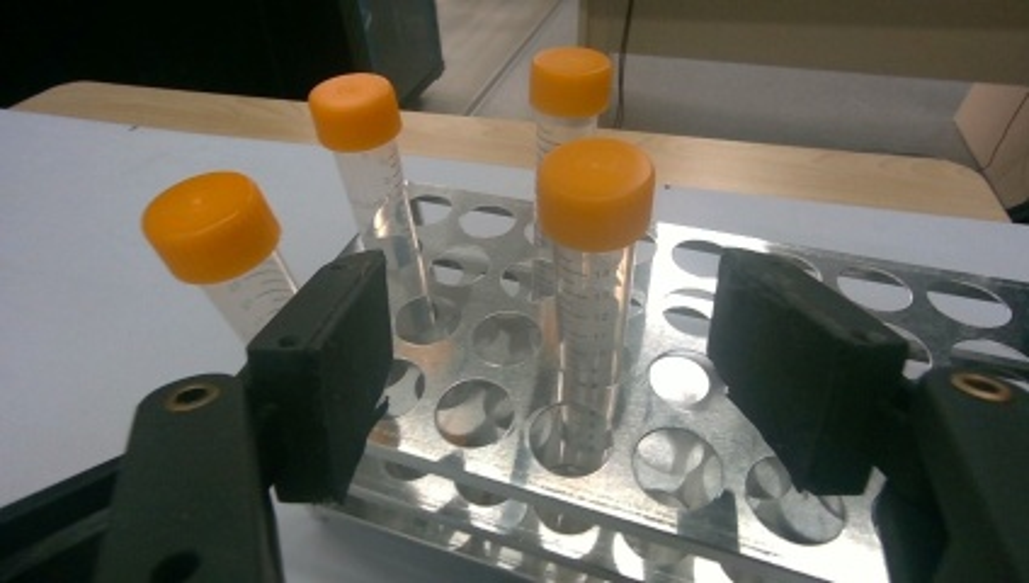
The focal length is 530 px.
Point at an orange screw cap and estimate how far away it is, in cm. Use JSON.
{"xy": [353, 103], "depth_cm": 12.3}
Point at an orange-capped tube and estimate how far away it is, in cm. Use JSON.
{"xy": [595, 176], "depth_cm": 9.1}
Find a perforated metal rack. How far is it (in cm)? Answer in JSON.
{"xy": [649, 496], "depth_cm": 10.8}
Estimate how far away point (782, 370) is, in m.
0.08
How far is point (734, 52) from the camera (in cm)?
127.3
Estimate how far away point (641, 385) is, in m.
0.13
